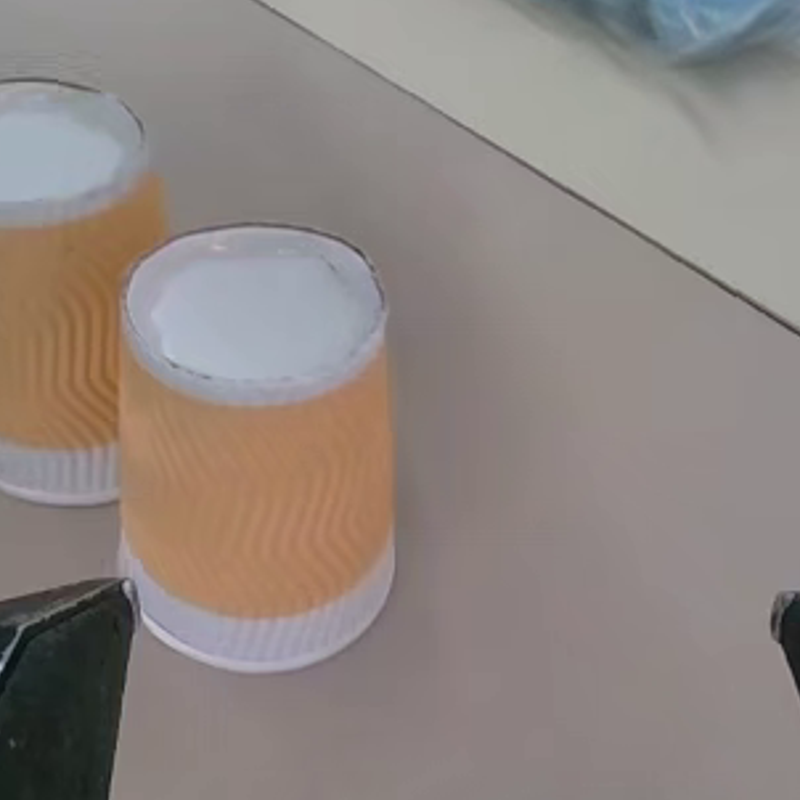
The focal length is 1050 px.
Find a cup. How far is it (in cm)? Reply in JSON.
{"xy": [35, 181], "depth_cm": 23.6}
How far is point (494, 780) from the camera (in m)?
0.247
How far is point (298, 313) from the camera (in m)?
0.216
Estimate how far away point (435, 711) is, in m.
0.258
